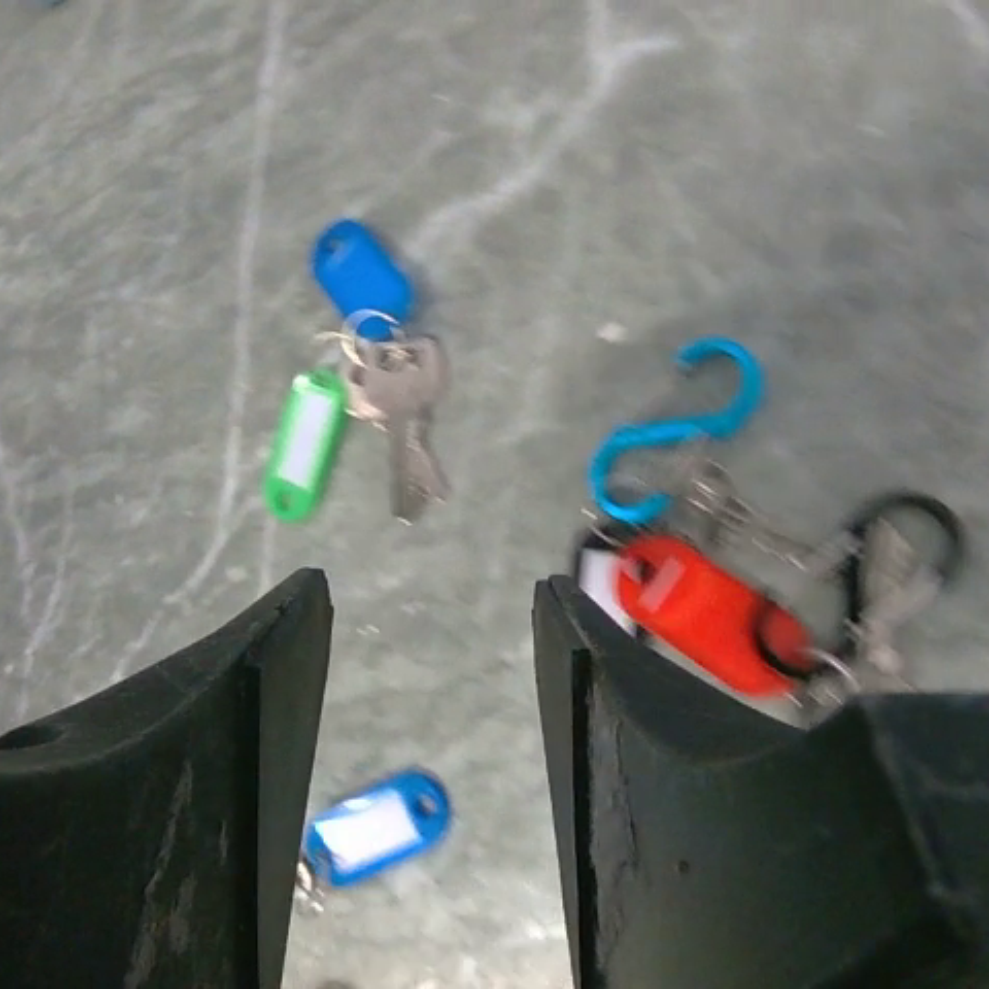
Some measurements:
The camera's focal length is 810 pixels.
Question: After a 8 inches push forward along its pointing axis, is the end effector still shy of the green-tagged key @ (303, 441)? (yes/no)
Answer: no

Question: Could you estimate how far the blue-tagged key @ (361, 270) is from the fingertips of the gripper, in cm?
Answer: 12.7

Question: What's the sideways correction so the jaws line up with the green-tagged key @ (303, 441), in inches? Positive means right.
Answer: -1.8

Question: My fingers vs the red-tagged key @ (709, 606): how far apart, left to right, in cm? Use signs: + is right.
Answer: 6.1

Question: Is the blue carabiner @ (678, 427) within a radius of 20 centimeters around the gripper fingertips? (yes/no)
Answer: yes

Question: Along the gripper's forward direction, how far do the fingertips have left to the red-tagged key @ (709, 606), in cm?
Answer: 1.8

